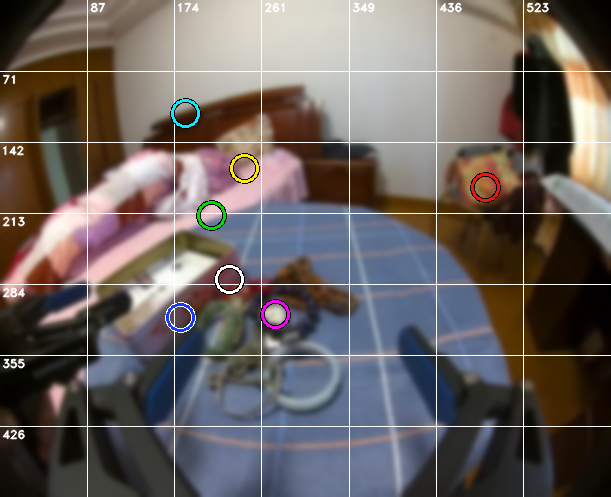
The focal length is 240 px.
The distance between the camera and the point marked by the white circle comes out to 319 millimetres.
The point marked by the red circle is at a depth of 929 millimetres.
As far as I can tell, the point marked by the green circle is 946 millimetres from the camera.
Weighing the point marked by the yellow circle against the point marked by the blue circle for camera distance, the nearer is the point marked by the blue circle.
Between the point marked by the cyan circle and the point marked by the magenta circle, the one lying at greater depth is the point marked by the cyan circle.
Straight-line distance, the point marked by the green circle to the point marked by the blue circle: 779 millimetres.
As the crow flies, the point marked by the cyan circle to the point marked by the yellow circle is 1118 millimetres.
